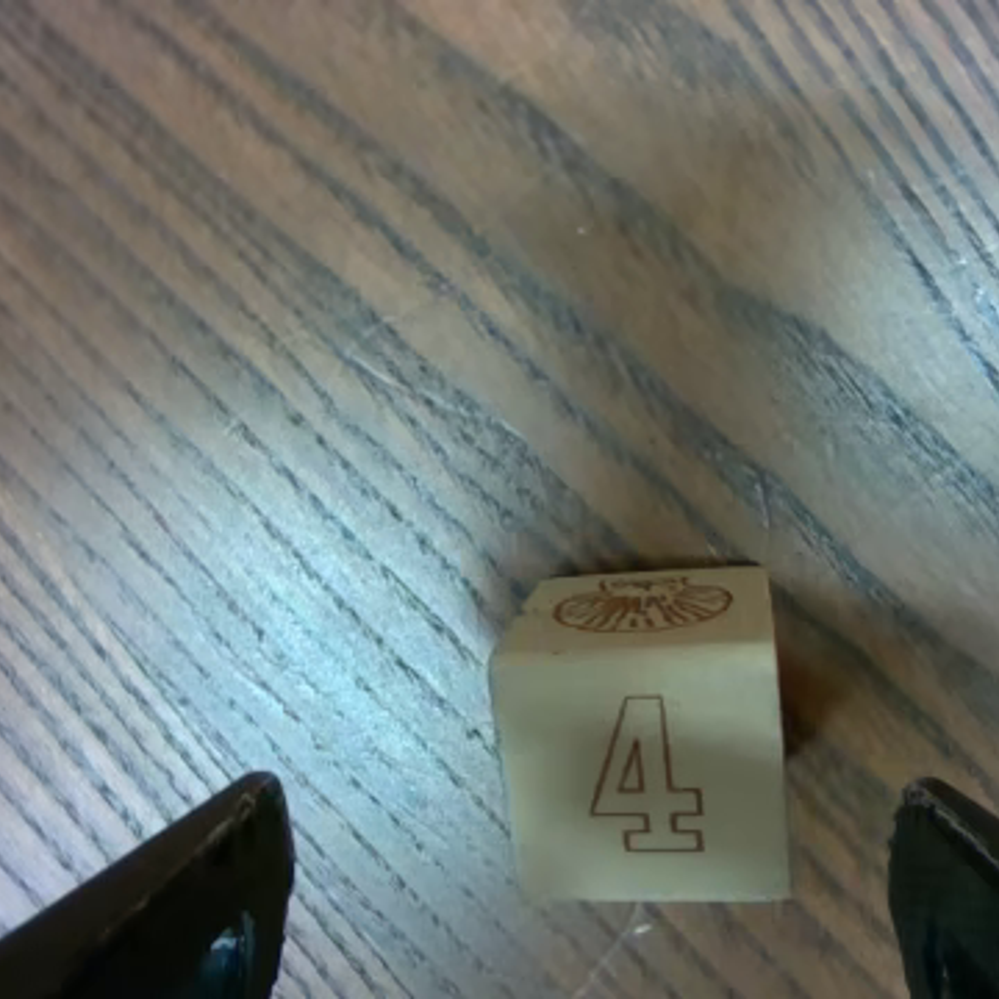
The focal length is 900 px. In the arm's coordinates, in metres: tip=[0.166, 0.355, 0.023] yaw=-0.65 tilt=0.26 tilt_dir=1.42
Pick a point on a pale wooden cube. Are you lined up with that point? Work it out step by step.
Pale wooden cube: at (634, 667)
Where the gripper would land: (584, 822)
Error right in the image ~ 0.005 m
Error up in the image ~ 0.018 m
Image right, in the arm's axes = (cos(yaw), sin(yaw)) = (cos(-0.65), sin(-0.65)) = (0.796, -0.605)
Image up, in the arm's axes = (-sin(yaw), cos(yaw)) = (0.605, 0.796)
Move = error right * image right + error up * image up = 0.005 * (0.796, -0.605) + 0.018 * (0.605, 0.796) = (0.015, 0.011) m
Goal = tip + move = (0.166, 0.355) + (0.015, 0.011) = (0.181, 0.366) m
Distance to move = sqrt(0.015**2 + 0.011**2) = 0.019 m
Lined up (within 0.02 m)? 0.019 < 0.02, so yes
